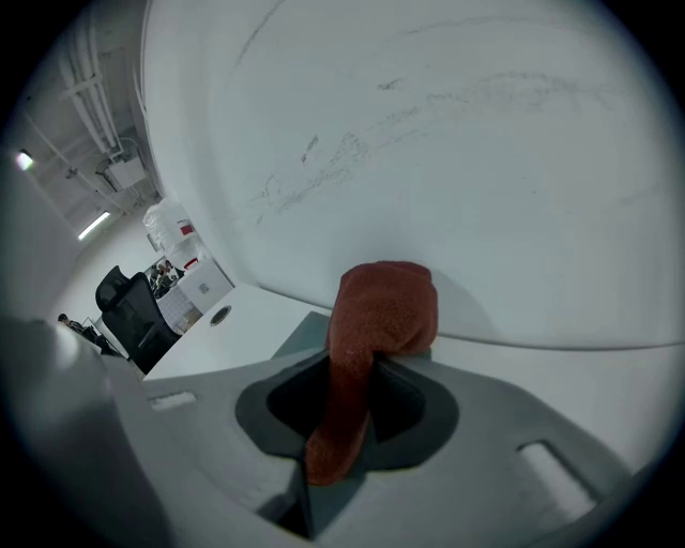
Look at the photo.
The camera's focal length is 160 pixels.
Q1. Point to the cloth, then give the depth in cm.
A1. (x=380, y=304), 10.1 cm

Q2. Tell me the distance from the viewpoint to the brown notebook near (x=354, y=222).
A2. not in view

